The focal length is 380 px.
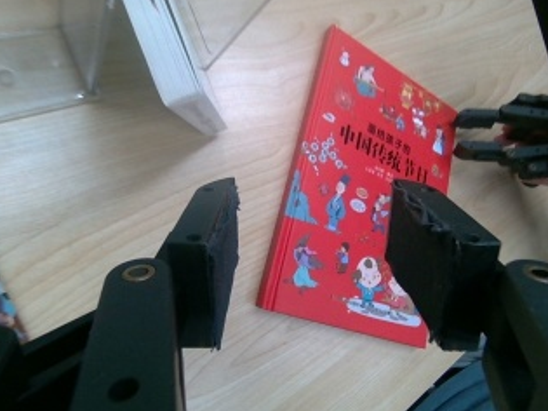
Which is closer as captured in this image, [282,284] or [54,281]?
[54,281]

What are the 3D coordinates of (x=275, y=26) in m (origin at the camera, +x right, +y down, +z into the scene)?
(0.001, -0.147, 0.310)

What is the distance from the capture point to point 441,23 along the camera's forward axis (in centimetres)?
42.2

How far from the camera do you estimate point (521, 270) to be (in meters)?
0.069

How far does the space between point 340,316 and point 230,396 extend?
10.0cm

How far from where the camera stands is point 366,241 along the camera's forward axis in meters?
0.318

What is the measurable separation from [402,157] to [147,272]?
1.050 feet

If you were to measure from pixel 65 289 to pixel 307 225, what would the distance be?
0.166 m

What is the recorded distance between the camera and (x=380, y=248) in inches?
12.82

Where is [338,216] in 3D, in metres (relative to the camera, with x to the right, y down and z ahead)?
(0.052, 0.009, 0.307)

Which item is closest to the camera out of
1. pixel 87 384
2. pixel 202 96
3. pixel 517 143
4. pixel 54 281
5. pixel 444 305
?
pixel 87 384

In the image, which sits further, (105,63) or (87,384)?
(105,63)

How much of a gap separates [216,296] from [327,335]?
246mm

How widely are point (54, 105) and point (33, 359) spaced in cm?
20.6

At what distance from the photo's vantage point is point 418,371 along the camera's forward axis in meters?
0.349

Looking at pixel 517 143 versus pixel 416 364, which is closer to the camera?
pixel 416 364

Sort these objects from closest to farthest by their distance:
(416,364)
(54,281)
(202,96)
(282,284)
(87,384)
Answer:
(87,384) → (202,96) → (54,281) → (282,284) → (416,364)

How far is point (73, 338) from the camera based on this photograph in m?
0.067

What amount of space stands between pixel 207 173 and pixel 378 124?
0.166 meters

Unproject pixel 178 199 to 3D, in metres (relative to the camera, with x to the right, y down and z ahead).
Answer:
(-0.065, -0.004, 0.256)

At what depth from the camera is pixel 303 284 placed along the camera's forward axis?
28.4cm

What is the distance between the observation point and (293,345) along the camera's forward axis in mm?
288

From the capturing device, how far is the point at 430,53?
16.01 inches
